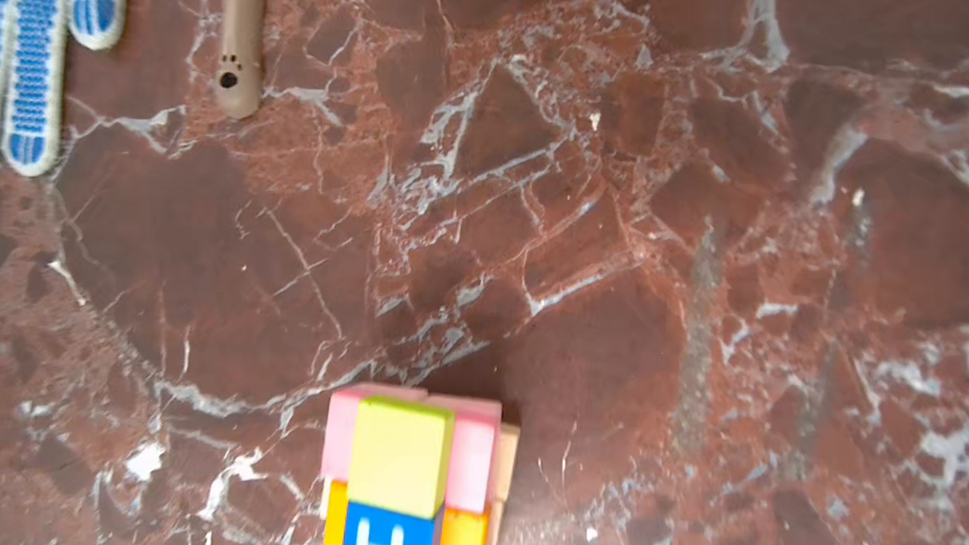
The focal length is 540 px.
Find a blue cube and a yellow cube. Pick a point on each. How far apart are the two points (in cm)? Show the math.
Blue cube: pixel (390, 540), depth ≈ 17.4 cm
Yellow cube: pixel (400, 450), depth ≈ 17.3 cm
Difference across the image ≈ 2.8 cm
Depth difference = 17.4 − 17.3 = 0.1 cm
Total distance = √(difference across the image² + depth difference²) = √(2.8² + 0.1²) = 2.8 cm
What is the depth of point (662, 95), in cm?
21.6
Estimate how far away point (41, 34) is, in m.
0.26
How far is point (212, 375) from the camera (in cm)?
25.2
